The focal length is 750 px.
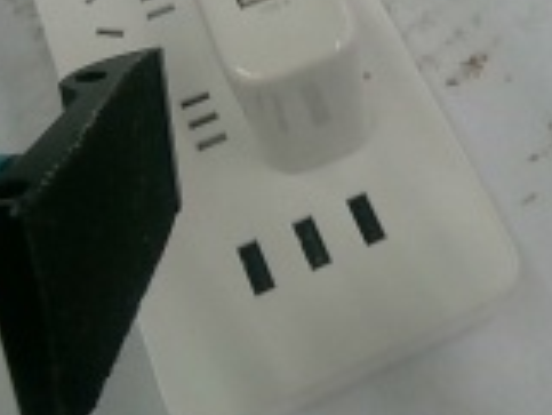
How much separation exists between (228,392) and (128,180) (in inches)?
3.15

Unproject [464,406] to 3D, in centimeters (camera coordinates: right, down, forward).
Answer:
(4.8, 5.0, 18.9)

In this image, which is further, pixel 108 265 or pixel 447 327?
pixel 447 327

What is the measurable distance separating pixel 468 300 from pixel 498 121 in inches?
2.69

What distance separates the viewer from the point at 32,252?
0.08m

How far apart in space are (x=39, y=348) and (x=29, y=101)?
165 mm

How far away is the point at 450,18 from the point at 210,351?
12.5 centimetres

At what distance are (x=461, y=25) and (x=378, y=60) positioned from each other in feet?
0.17

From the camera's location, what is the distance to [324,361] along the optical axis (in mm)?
166

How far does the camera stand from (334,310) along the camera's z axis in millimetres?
170

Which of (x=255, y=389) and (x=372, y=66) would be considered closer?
(x=255, y=389)

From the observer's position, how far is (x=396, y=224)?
0.17m

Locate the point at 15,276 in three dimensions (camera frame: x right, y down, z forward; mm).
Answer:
(-25, 7, 78)

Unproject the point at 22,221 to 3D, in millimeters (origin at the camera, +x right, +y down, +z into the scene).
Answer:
(-24, 1, 76)

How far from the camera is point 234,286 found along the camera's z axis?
0.574ft

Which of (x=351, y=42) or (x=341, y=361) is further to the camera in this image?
(x=341, y=361)

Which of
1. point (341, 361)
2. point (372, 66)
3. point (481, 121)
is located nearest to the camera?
point (341, 361)

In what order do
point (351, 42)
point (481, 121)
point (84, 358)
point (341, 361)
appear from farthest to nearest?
point (481, 121) → point (341, 361) → point (351, 42) → point (84, 358)

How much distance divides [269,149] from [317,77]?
3.2 cm

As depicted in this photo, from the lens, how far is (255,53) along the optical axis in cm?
14.0

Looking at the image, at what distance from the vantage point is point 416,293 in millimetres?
168

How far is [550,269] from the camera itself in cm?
19.7

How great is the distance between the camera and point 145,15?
7.98 inches
